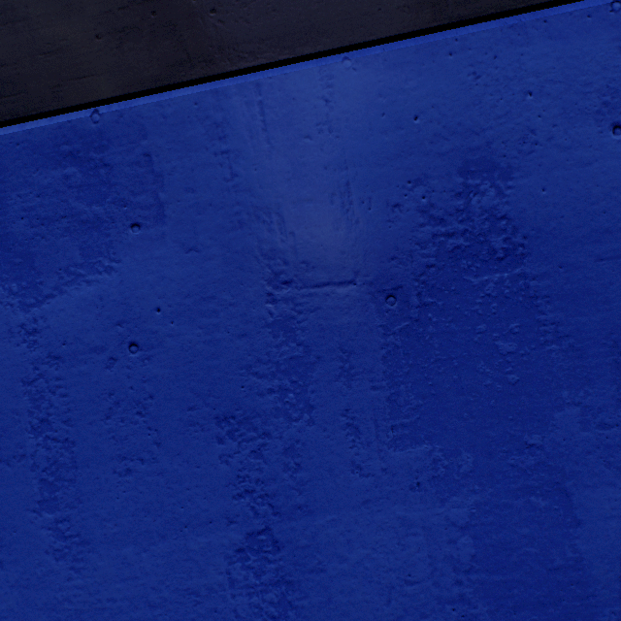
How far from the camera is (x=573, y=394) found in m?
1.17

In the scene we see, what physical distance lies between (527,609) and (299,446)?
3.42 feet

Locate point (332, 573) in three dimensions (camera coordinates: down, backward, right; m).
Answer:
(1.02, -1.20, 0.08)

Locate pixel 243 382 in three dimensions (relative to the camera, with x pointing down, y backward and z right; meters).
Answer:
(0.29, -1.23, -0.27)

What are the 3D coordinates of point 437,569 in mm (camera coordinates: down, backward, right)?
(985, -1183, 482)

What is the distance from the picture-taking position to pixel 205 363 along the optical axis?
1.24m

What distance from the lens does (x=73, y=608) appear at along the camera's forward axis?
1243 millimetres

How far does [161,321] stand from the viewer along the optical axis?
1246 millimetres

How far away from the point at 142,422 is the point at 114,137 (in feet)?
3.81

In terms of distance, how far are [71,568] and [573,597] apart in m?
1.95

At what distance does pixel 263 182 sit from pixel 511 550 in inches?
67.1

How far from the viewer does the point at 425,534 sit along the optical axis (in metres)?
1.19

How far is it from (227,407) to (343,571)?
0.77m

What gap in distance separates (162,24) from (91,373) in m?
1.45

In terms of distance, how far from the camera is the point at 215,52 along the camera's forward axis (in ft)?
4.12

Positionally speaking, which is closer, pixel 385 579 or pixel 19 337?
pixel 385 579

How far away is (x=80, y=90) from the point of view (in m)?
1.28

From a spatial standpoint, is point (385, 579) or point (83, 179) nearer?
point (385, 579)

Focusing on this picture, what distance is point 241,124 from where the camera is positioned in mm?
1245

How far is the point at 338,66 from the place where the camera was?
123 centimetres
